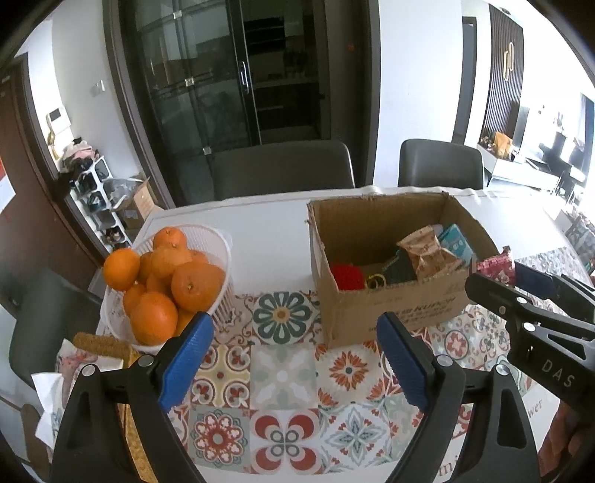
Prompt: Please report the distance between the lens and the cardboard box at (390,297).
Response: ~208 millimeters

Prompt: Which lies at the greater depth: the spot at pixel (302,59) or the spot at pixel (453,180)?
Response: the spot at pixel (302,59)

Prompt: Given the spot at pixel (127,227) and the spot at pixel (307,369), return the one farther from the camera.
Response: the spot at pixel (127,227)

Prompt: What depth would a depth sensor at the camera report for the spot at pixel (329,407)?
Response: ~252 millimeters

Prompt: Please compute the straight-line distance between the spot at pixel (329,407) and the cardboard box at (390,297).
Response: ~174 millimeters

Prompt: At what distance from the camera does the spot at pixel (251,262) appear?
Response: ~435 millimeters

